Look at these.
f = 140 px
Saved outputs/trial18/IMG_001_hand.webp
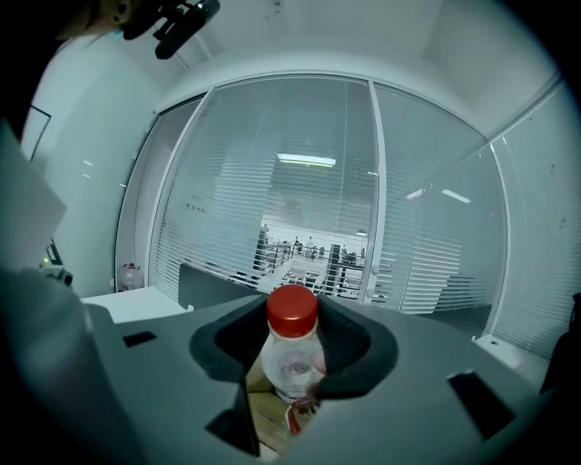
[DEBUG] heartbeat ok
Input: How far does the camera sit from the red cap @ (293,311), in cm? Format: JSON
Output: {"value_cm": 8.6}
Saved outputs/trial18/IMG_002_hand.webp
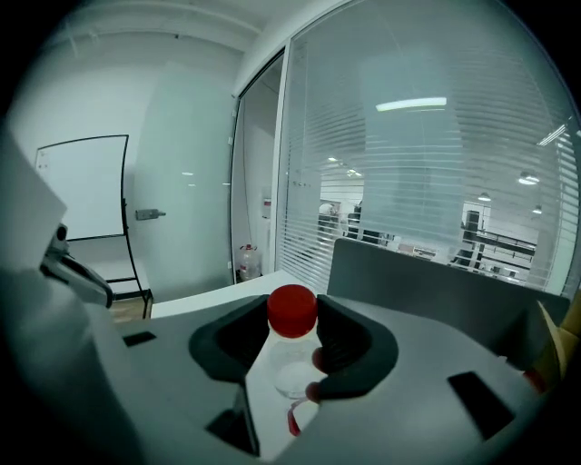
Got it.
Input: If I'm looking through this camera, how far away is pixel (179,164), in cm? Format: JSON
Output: {"value_cm": 95.2}
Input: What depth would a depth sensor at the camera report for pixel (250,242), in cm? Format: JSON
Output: {"value_cm": 187.5}
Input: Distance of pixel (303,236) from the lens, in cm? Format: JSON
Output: {"value_cm": 63.8}
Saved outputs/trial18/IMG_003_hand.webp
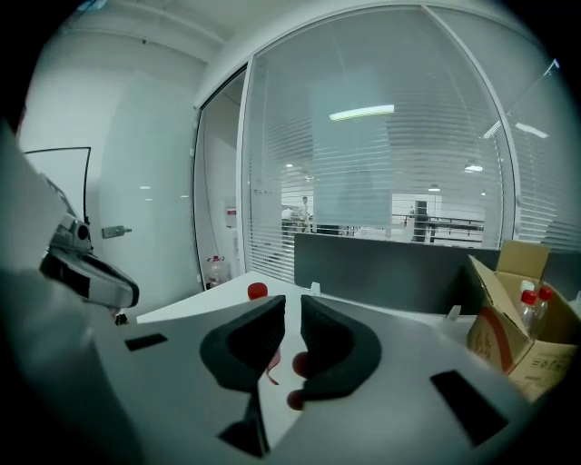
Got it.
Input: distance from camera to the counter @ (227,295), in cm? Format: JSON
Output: {"value_cm": 51.0}
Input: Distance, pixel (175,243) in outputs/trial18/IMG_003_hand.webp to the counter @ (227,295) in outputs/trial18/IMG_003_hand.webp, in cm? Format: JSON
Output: {"value_cm": 109.8}
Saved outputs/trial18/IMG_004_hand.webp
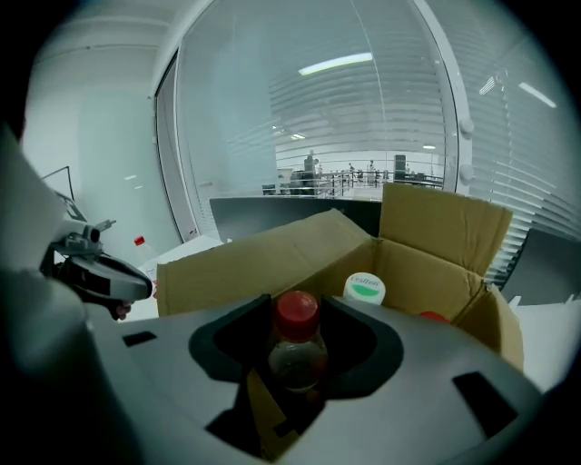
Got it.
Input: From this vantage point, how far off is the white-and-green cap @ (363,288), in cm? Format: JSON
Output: {"value_cm": 9.4}
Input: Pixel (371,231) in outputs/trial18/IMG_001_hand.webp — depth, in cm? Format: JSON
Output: {"value_cm": 51.8}
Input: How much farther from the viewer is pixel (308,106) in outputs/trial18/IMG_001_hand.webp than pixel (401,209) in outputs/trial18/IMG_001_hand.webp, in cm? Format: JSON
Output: {"value_cm": 14.1}
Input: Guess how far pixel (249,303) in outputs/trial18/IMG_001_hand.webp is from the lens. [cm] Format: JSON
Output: {"value_cm": 8.1}
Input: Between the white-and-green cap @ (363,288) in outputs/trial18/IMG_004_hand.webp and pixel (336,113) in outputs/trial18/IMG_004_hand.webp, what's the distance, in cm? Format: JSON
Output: {"value_cm": 39.1}
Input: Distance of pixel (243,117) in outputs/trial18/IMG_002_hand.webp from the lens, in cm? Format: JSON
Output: {"value_cm": 151.5}
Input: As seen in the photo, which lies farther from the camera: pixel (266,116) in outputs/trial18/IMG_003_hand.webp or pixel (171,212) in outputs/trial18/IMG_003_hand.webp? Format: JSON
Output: {"value": "pixel (171,212) in outputs/trial18/IMG_003_hand.webp"}
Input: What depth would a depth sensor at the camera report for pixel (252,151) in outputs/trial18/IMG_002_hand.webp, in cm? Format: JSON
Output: {"value_cm": 172.5}
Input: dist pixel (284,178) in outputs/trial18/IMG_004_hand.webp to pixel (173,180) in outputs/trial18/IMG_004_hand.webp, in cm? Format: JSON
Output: {"value_cm": 196.6}
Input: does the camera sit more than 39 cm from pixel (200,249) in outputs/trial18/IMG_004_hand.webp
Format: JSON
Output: {"value": true}
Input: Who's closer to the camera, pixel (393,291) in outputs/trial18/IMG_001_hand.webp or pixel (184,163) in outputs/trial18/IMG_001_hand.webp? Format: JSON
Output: {"value": "pixel (393,291) in outputs/trial18/IMG_001_hand.webp"}
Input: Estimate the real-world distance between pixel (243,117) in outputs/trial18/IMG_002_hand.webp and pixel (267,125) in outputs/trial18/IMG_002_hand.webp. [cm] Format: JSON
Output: {"value_cm": 41.1}
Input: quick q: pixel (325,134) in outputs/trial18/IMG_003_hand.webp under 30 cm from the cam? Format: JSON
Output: {"value": false}
